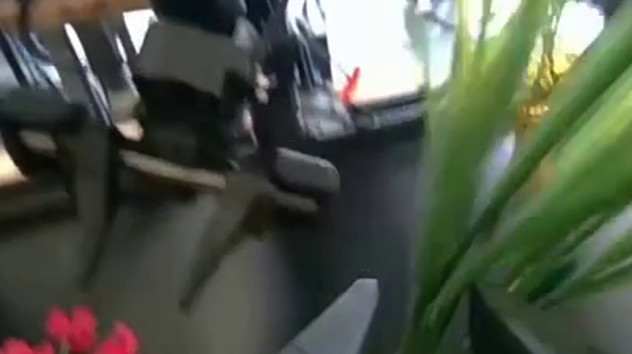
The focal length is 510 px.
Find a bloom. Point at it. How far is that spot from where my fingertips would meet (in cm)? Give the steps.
Where the fingertips would meet: at (435, 308), depth ≈ 10.9 cm
Bloom: at (68, 328), depth ≈ 36.3 cm
Forward = object depth - fingertip depth = 36.3 - 10.9 = 25.4 cm
Right of the fingertips ≈ -23.7 cm
Down from the fingertips ≈ 5.8 cm
Distance = √(forward² + right² + down²) = √(25.4² + (-23.7)² + 5.8²) = 35.2 cm
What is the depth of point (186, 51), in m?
0.255
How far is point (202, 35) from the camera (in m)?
0.257
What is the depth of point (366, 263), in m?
0.437
